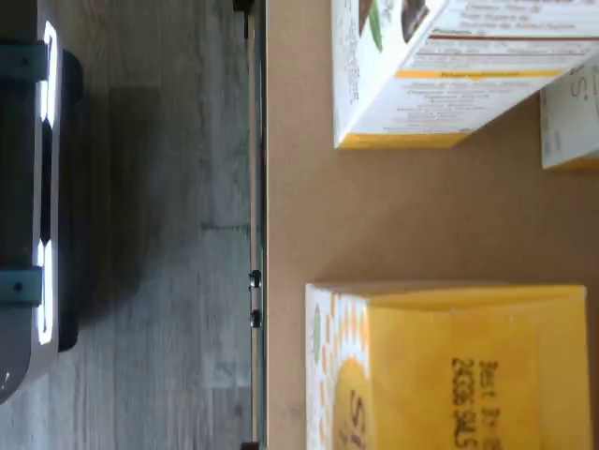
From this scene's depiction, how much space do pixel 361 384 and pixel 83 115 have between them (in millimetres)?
955

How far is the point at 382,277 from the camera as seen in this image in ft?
0.80

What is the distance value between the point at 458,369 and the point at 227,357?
88.1 centimetres

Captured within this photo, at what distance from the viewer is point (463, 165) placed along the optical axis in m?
0.25

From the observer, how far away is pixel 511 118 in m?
0.25

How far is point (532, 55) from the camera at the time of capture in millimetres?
142

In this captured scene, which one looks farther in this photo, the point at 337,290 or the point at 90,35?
the point at 90,35

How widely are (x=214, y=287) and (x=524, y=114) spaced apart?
762mm

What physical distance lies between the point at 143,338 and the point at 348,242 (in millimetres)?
774

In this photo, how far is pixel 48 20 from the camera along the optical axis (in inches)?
25.99

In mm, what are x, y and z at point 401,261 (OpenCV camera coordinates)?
(41, 11, 246)

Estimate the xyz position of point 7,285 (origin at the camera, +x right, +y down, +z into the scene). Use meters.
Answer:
(-0.307, 0.051, 0.582)

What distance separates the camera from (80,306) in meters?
0.94

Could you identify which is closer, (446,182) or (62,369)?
(446,182)

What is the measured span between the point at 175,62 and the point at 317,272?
2.733ft

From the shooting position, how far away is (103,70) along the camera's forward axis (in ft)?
3.17

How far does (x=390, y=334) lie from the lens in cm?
10.8

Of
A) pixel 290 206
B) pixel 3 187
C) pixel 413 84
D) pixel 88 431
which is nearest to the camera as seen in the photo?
pixel 413 84

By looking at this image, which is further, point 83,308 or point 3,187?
point 83,308

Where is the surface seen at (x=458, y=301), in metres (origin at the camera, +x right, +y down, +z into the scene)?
(0.030, 0.013, 0.111)

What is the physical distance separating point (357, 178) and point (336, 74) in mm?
45

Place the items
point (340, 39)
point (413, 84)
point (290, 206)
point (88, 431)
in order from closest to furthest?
point (413, 84) < point (340, 39) < point (290, 206) < point (88, 431)

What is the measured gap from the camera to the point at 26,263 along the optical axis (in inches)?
23.85
